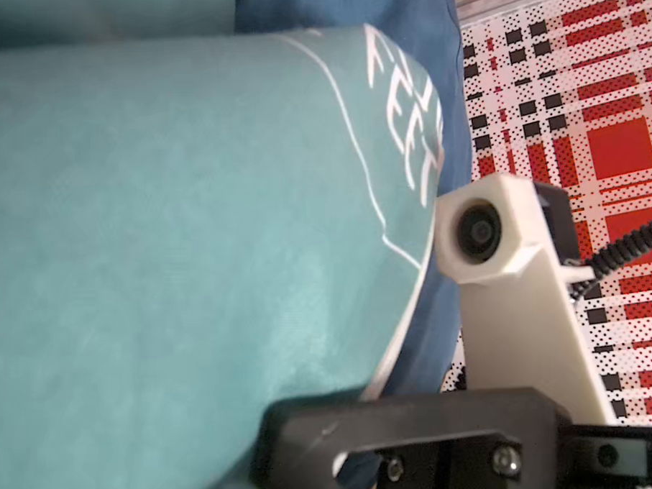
Depth reading at the spot at pixel x=152, y=254 (cm)? 6.3 cm
Depth reading at the spot at pixel x=538, y=71 (cm)? 70.0 cm
Depth reading at the spot at pixel x=650, y=86 (cm)? 64.0 cm
Depth reading at the spot at pixel x=630, y=345 (cm)? 59.6 cm
Depth reading at the spot at pixel x=172, y=146 (cm)? 6.5 cm
Depth reading at the spot at pixel x=194, y=237 (cm)? 6.7 cm
Measure how far the spot at pixel x=172, y=146 and the spot at pixel x=194, y=237 are from each other. Report lengths in cm. 1.2 cm
In the actual world, the spot at pixel x=538, y=71 is how far from the spot at pixel x=139, y=103 (cm)? 74.5 cm
